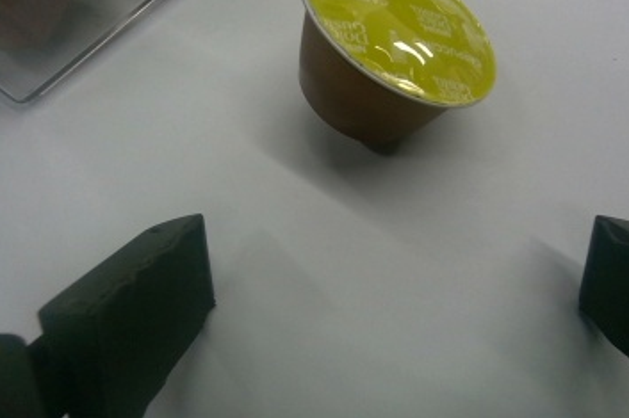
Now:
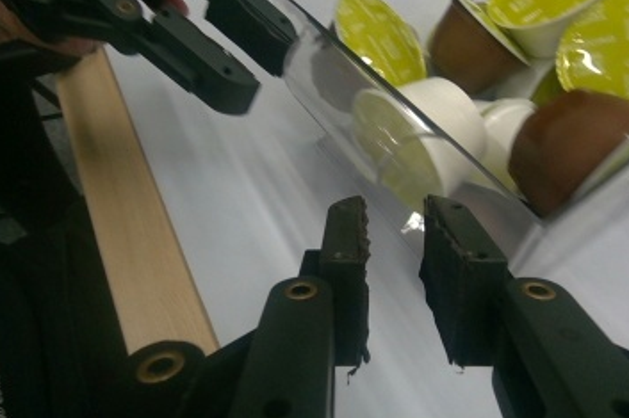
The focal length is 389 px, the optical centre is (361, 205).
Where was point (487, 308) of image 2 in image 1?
on the gripper
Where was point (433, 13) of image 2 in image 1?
out of view
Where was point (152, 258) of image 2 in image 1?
out of view
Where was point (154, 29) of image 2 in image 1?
moved
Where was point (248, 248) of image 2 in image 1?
out of view
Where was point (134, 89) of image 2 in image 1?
out of view
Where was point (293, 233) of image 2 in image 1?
out of view
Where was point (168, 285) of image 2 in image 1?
out of view
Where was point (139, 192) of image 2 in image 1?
out of view
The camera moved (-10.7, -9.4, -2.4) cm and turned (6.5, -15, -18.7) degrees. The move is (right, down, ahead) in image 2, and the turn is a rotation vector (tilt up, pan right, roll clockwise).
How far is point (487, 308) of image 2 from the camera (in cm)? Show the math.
Match in image 1: it moves with the camera, so can't triangulate
Estimated depth ≈ 6.9 cm
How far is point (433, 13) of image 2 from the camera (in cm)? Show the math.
Match in image 1: out of view, so can't triangulate
Estimated depth ≈ 30.6 cm
